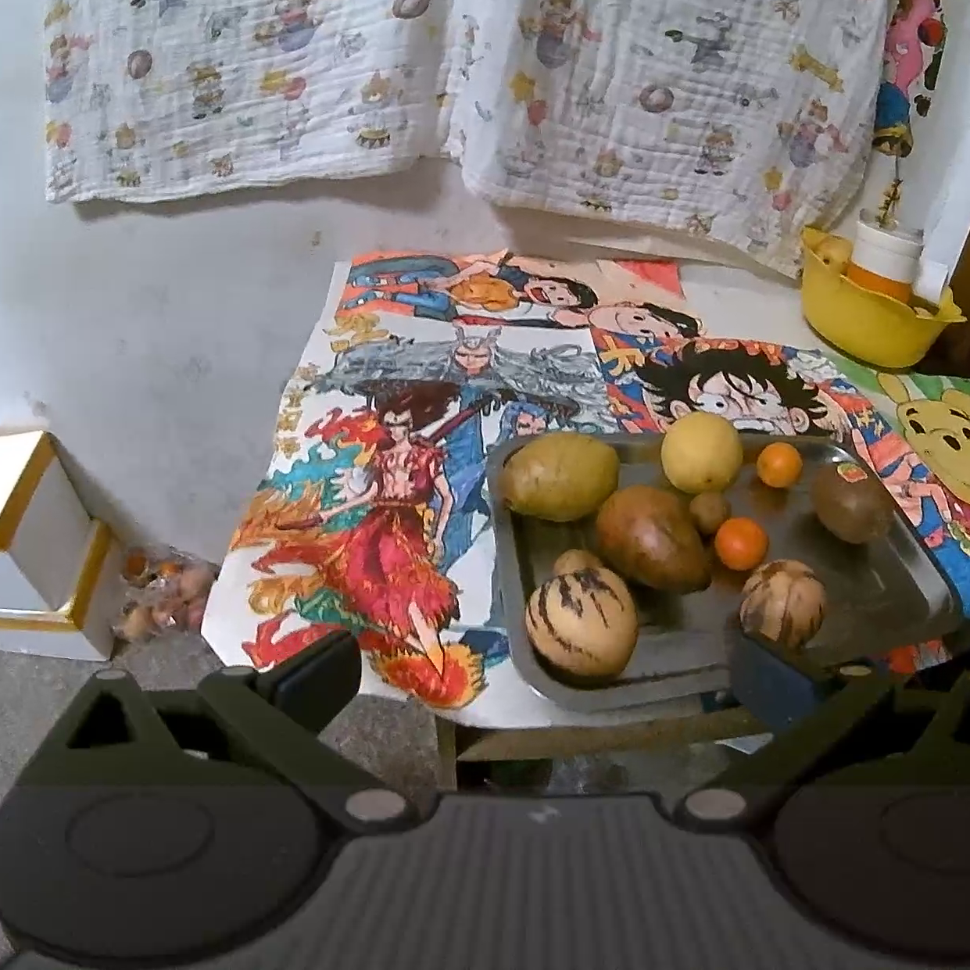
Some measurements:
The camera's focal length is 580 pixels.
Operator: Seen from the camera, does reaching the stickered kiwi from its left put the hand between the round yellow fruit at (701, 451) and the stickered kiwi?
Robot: yes
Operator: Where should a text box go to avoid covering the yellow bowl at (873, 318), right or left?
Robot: left
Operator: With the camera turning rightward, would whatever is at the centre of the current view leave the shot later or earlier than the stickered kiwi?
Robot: earlier
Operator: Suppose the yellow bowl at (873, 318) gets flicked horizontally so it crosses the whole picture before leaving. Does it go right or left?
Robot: left
